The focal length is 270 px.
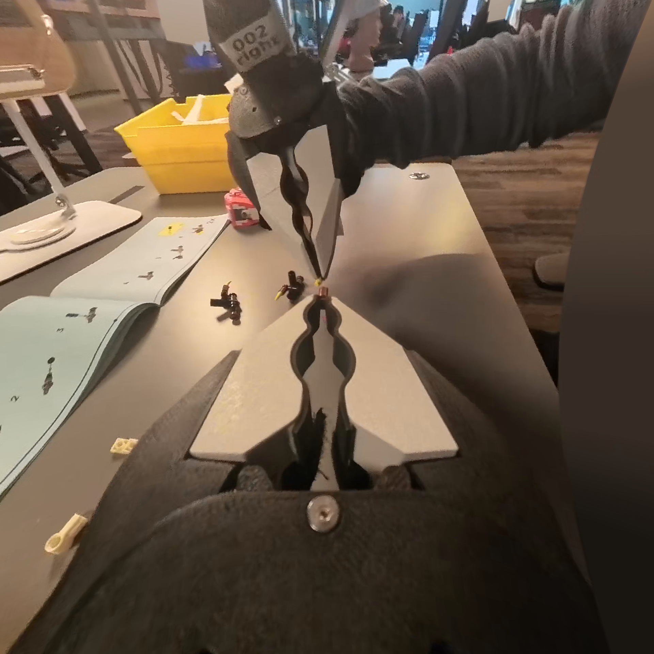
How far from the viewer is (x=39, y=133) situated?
7.219 ft

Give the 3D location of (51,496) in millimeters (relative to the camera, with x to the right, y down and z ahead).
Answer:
(-157, 96, 156)

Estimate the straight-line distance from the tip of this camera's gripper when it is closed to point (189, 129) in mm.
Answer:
425

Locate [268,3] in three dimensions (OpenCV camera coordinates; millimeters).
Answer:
(-34, -186, 157)

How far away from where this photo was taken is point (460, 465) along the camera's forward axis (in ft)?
0.204

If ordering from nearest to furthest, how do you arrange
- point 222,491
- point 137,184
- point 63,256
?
point 222,491, point 63,256, point 137,184

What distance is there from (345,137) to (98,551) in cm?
21.8

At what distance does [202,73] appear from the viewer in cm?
306.5

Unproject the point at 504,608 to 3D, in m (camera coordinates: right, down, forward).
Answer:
(0.026, 0.041, 0.040)

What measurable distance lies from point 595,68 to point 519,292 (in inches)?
46.86

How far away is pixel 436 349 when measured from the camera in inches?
8.44

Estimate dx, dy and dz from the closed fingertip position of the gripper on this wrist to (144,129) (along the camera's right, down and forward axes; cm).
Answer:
(-26.9, -27.6, 25.2)

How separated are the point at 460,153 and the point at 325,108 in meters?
0.179

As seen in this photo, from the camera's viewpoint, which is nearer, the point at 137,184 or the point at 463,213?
the point at 463,213

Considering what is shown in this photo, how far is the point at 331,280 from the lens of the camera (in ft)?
0.935

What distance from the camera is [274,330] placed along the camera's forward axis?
10.6 centimetres

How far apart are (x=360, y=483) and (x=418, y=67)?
4.672 m

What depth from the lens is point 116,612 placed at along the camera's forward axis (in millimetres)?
39

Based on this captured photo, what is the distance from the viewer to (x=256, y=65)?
0.195m

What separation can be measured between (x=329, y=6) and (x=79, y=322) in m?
4.618

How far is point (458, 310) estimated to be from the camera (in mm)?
244

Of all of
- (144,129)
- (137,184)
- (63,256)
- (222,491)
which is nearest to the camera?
(222,491)

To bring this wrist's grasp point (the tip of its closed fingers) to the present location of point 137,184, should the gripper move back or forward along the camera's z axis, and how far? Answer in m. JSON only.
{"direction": "forward", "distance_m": 0.388}

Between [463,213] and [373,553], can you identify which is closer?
[373,553]

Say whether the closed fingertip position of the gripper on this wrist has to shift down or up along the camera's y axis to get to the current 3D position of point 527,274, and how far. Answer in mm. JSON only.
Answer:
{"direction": "up", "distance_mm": 235}

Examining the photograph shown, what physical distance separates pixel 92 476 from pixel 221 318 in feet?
0.456

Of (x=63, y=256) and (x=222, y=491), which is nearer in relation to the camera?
(x=222, y=491)
